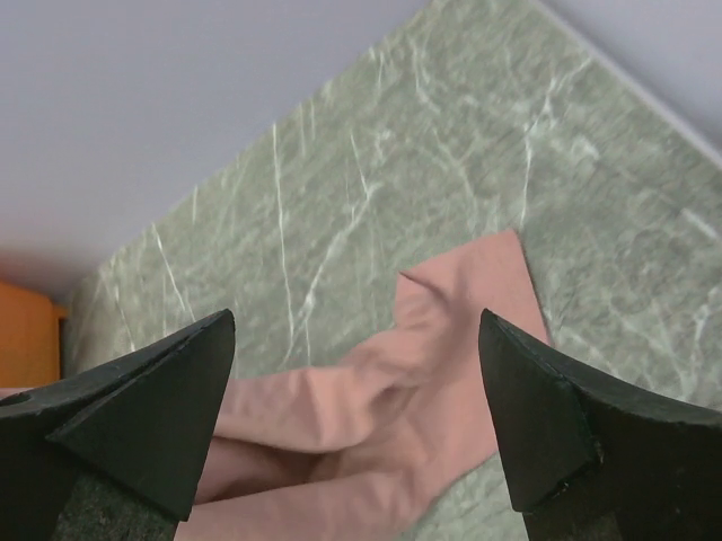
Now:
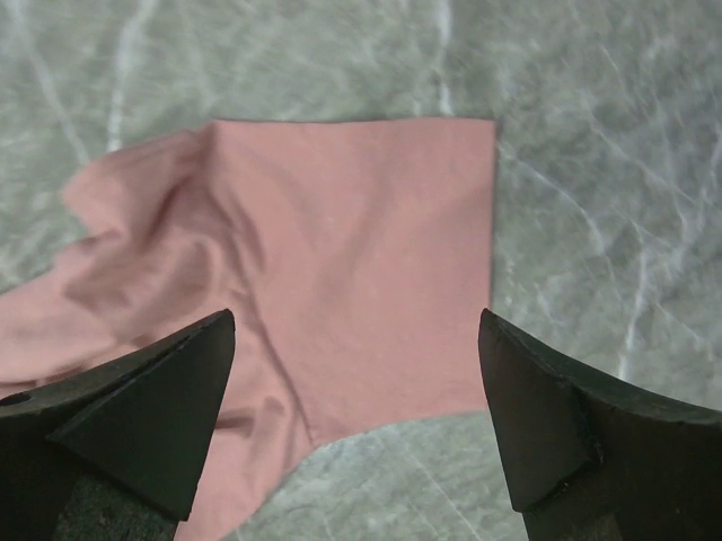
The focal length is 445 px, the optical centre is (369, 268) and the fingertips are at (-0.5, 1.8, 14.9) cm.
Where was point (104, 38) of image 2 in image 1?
[323, 238]
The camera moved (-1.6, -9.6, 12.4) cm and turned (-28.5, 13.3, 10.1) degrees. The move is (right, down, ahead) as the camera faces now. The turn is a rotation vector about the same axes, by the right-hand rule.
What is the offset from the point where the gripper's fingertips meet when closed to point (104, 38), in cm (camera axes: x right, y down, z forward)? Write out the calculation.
Same point in image 1: (323, 238)
Lens distortion: too large to triangulate
Depth ~ 27.7 cm
Right of the camera ~ -16.8 cm
Down from the camera ~ -14.5 cm
From the fingertips = (right, down, depth) - fingertips = (-16.8, -14.5, 27.7) - (-0.5, 1.8, 14.9) = (-16.3, -16.3, 12.8) cm
Would closing now pinch that exact spot? no
